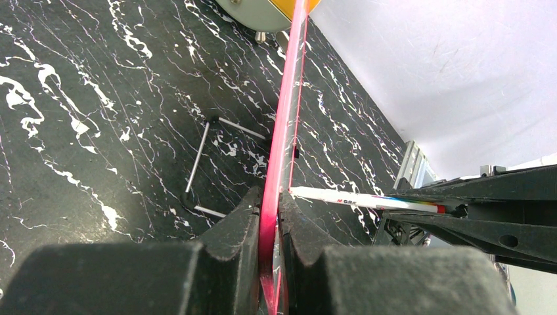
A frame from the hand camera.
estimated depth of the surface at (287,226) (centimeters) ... 9.2
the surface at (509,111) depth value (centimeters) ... 70.1
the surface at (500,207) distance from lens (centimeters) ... 20.5
